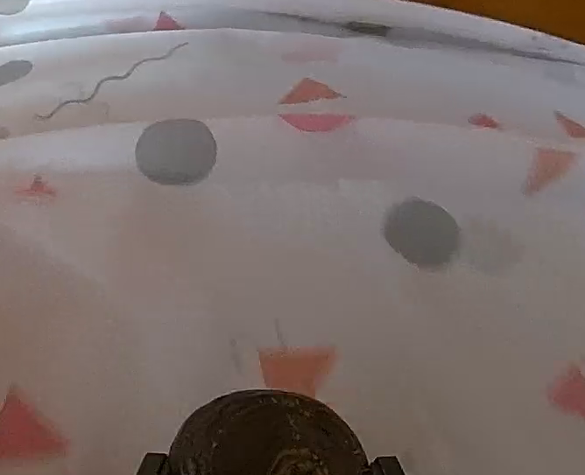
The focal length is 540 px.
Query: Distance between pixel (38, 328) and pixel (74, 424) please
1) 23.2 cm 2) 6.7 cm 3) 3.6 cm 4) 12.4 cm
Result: 3
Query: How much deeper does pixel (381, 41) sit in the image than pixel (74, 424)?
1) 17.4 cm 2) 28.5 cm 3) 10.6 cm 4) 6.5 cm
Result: 1
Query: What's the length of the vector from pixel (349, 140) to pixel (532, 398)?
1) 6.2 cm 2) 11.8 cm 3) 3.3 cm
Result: 2
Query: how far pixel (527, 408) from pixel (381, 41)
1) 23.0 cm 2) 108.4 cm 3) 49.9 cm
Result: 1
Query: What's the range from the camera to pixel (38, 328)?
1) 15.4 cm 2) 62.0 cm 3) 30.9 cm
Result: 1
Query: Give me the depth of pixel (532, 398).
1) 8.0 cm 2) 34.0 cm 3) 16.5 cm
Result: 3
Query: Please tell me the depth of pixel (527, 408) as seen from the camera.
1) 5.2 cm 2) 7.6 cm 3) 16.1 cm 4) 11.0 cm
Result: 3
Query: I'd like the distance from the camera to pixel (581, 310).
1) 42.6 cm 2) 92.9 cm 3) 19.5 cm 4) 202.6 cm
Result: 3
